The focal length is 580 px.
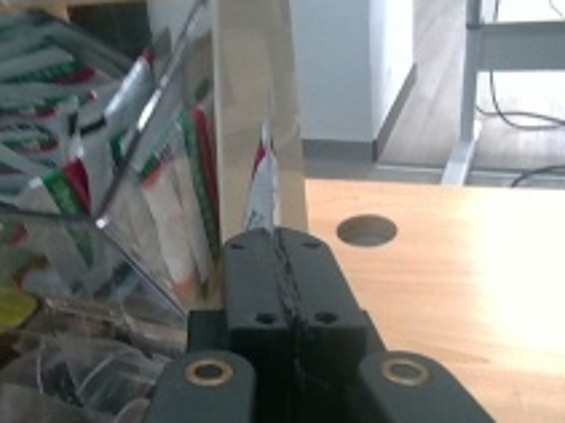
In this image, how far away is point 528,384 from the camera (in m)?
0.35

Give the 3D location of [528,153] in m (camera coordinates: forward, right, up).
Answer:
(1.958, 0.778, 0.180)

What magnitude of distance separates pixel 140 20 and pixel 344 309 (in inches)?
5.95

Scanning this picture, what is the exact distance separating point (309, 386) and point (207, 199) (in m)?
0.14

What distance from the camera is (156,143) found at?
175mm

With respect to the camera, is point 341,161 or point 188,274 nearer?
point 188,274

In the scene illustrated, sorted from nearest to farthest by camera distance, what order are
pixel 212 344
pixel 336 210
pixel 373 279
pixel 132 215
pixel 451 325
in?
pixel 212 344 → pixel 132 215 → pixel 451 325 → pixel 373 279 → pixel 336 210

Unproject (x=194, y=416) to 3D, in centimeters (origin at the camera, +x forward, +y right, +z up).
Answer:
(5.9, -0.9, -2.1)

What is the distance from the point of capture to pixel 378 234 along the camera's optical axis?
496mm

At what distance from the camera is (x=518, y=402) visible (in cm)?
33.5

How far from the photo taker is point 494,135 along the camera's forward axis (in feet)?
6.90

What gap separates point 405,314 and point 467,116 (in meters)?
1.64

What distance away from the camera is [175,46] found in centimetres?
18.5

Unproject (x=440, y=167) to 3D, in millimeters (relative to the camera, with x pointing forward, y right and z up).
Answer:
(1920, 494, 137)

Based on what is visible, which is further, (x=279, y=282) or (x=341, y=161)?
(x=341, y=161)

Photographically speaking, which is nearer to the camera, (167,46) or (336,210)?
(167,46)

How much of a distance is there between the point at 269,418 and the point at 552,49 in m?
1.93

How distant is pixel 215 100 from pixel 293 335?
125 millimetres

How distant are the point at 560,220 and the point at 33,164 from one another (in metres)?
0.43

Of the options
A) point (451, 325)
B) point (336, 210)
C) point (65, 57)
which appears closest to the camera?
point (65, 57)

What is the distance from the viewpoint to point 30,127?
195 millimetres

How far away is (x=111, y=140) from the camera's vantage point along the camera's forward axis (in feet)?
0.56

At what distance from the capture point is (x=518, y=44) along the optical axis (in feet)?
5.90
